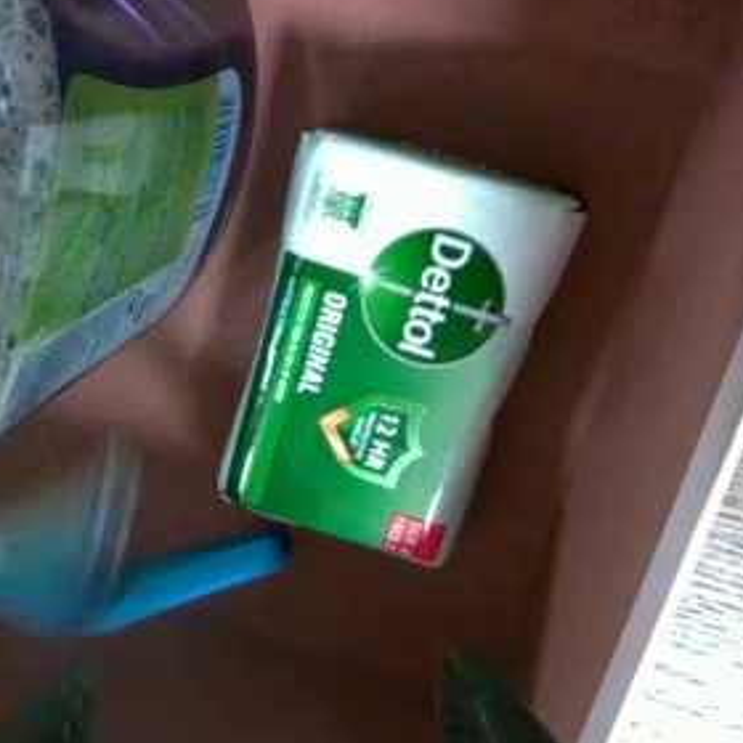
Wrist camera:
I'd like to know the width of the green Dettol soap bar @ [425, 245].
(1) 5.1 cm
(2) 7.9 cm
1
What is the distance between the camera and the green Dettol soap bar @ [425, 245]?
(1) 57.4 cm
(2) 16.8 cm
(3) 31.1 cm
2
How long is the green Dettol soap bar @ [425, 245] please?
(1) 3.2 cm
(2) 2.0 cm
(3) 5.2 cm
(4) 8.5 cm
4
